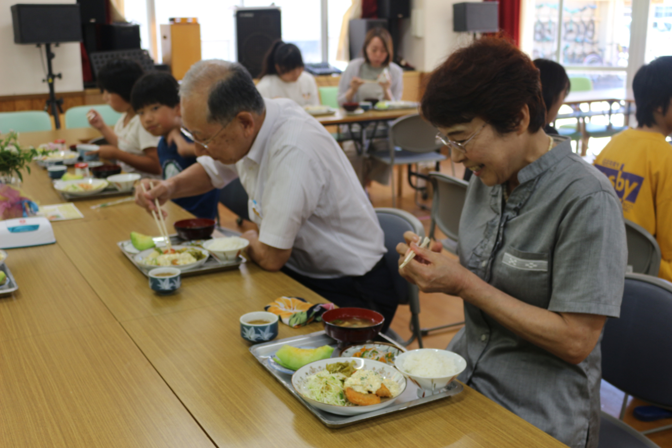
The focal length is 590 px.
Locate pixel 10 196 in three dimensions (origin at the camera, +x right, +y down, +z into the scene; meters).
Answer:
(-1.13, -0.09, 2.05)

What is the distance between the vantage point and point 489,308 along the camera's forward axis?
1231 mm

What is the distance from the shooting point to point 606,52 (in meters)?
7.70

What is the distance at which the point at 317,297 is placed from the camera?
5.00 feet

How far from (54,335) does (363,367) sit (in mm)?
721

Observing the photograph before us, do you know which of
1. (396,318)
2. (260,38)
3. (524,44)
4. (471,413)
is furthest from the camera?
(524,44)

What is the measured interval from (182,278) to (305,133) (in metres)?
0.57

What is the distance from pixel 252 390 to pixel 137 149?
255 cm

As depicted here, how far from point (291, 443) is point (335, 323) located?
0.39 m

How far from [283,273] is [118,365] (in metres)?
0.61

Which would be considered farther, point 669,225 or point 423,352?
point 669,225

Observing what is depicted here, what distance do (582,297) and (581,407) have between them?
272 mm

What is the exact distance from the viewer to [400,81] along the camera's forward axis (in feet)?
19.5

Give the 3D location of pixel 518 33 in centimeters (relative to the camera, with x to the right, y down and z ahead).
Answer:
(242, -252, 783)

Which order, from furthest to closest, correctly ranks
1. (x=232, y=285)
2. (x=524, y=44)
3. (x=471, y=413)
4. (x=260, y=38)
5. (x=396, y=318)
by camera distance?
(x=524, y=44) → (x=260, y=38) → (x=396, y=318) → (x=232, y=285) → (x=471, y=413)

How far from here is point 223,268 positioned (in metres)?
1.73

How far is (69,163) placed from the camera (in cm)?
326

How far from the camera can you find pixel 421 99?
1.30 m

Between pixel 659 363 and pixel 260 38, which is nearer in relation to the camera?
pixel 659 363

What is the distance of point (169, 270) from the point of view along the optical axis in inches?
63.5

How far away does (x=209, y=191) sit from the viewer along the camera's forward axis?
2.85 meters

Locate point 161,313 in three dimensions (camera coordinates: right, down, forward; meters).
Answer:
(-0.43, 0.22, 1.45)

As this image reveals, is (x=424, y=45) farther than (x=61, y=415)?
Yes
